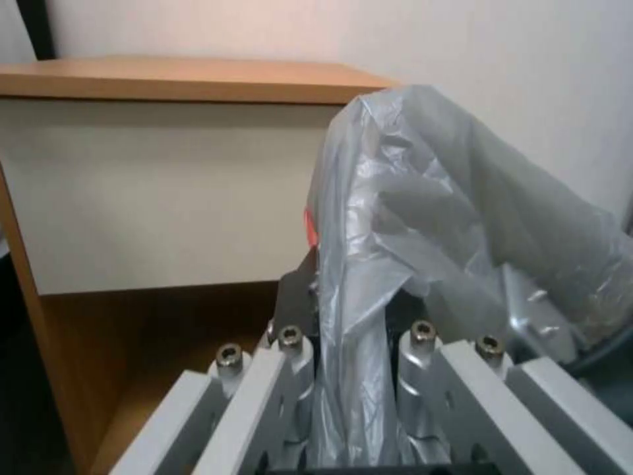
Input: The spot at pixel [273, 153] vs the spot at pixel [428, 151]: is the first one nearer the camera? True or false?
Output: False.
Input: The spot at pixel [541, 25] vs the spot at pixel [290, 295]: is the first one nearer the camera? True or false?
Output: False.
Input: The spot at pixel [551, 87] vs the spot at pixel [295, 88]: is the first one nearer the camera? True or false?
Output: False.
Input: How much distance separates the camera from the spot at pixel [424, 339] (cm)?
Output: 9.4 centimeters.
